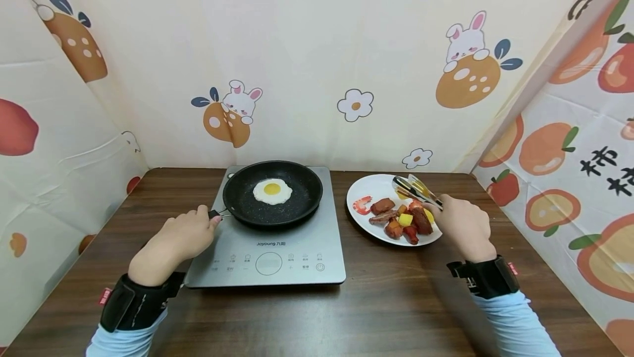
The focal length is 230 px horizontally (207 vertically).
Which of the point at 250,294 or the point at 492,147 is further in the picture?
the point at 492,147

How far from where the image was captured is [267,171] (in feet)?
1.908

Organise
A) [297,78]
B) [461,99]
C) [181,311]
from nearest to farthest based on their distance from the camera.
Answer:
[181,311]
[297,78]
[461,99]

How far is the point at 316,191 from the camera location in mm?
519

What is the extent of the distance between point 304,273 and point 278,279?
4.6cm

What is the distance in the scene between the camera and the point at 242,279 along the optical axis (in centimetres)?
40.0

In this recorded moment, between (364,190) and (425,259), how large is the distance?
22.6 cm

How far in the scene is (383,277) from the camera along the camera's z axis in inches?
18.46

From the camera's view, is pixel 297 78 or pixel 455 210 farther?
pixel 297 78

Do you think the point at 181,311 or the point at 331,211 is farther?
the point at 331,211

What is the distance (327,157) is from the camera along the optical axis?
2.201ft

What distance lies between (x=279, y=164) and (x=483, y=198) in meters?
0.605

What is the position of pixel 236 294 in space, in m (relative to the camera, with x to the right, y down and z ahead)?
(-0.151, 0.240, 0.429)

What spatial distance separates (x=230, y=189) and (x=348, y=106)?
342mm

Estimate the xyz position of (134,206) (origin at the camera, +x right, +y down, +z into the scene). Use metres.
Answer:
(-0.447, 0.075, 0.564)

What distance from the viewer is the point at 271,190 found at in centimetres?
55.1

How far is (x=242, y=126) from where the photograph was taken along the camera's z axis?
0.563m

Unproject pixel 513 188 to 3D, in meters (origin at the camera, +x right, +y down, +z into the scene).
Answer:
(0.516, 0.027, 0.602)

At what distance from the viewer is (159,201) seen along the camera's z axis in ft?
1.908

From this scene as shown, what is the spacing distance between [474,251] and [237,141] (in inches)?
22.21

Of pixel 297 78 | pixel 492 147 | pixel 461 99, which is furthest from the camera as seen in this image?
pixel 492 147

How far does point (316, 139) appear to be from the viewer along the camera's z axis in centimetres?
61.6

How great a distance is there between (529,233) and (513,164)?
19.6cm
